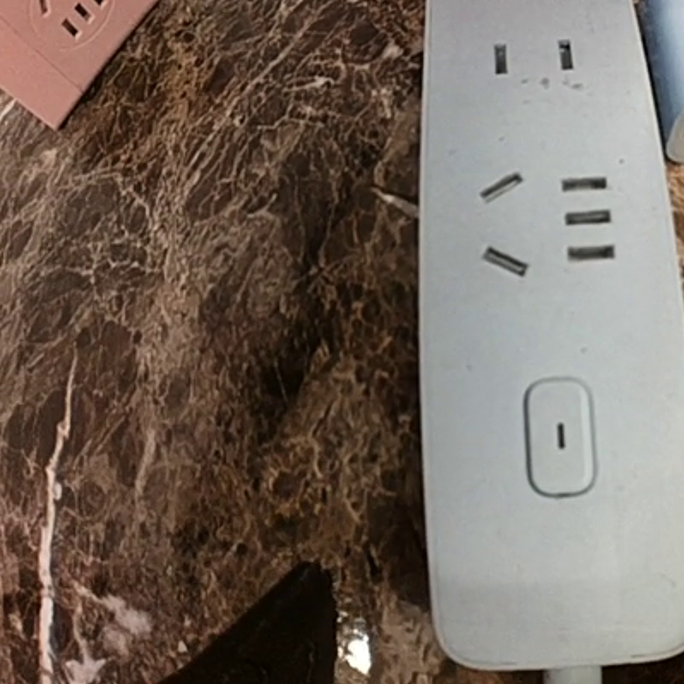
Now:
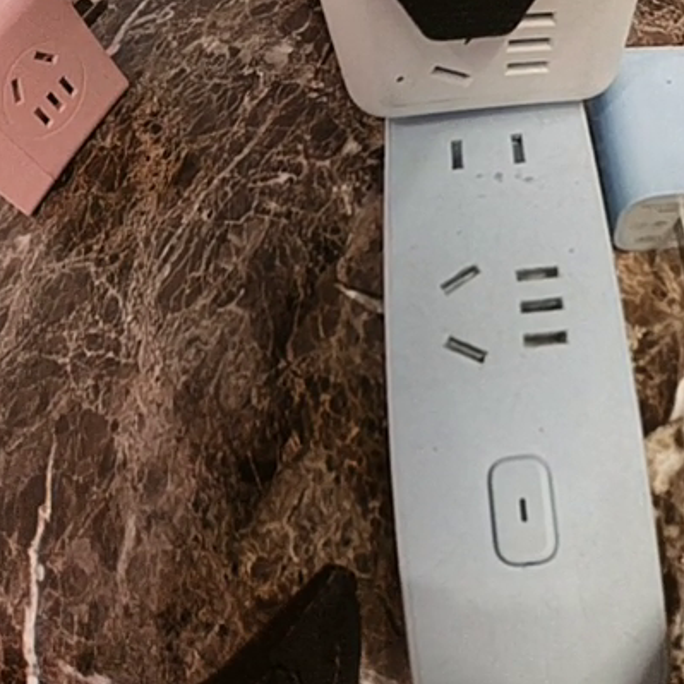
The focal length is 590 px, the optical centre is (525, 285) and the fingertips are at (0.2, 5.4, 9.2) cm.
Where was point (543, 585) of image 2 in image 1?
[578, 519]
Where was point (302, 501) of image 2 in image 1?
[329, 414]
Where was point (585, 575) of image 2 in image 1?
[623, 509]
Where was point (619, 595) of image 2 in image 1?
[658, 533]
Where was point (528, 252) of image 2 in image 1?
[575, 162]
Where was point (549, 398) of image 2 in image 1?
[592, 316]
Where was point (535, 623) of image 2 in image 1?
[567, 559]
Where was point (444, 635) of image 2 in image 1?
[469, 567]
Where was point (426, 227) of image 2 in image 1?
[465, 131]
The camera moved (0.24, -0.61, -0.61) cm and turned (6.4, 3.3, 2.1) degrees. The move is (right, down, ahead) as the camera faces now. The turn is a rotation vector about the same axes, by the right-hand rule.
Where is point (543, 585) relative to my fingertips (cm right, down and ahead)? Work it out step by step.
Match in image 1: (578, 519)
Lens distortion: too large to triangulate
Depth by eye ~ 8.7 cm
Right of the camera ~ 0.3 cm
Down from the camera ~ 4.9 cm
Offset = (right, down, depth) - fingertips = (0.3, 4.9, 8.7) - (0.2, 5.4, 9.2) = (0.1, -0.5, -0.5) cm
If I closed now, would that point be between the fingertips? yes
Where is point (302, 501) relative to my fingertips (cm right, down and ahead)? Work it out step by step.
Match in image 1: (329, 414)
Lens distortion: too large to triangulate
Depth by eye ~ 11.9 cm
Right of the camera ~ -5.0 cm
Down from the camera ~ 4.8 cm
Offset = (right, down, depth) - fingertips = (-5.0, 4.8, 11.9) - (0.2, 5.4, 9.2) = (-5.2, -0.6, 2.7) cm
If I closed now, would that point be between the fingertips? no
